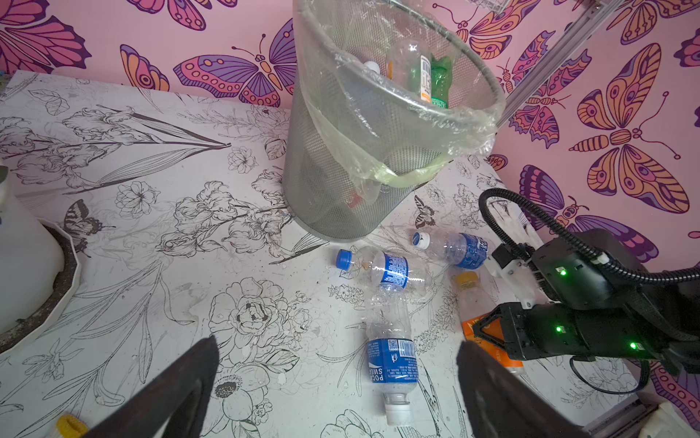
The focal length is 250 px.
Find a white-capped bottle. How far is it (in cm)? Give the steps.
Location: (392, 362)
Edge pixels: (367, 358), (414, 351)
Size in pixels = sqrt((414 - 367)^2 + (358 - 351)^2) = 48 px
Physical size ≈ 6.5 cm
Distance from the camera = focal length * physical size / size in pixels = 250 * 6.5 / 48 = 33.9 cm
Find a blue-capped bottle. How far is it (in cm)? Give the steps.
Location: (463, 250)
Edge pixels: (449, 263), (456, 232)
Size in pixels = sqrt((456 - 449)^2 + (263 - 232)^2) = 32 px
Physical size ≈ 5.9 cm
Distance from the camera = focal length * physical size / size in pixels = 250 * 5.9 / 32 = 46.1 cm
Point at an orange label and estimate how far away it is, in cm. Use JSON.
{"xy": [492, 329], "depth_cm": 39.2}
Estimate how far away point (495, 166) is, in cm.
82.9
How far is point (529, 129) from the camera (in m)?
0.727
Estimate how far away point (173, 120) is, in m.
0.480
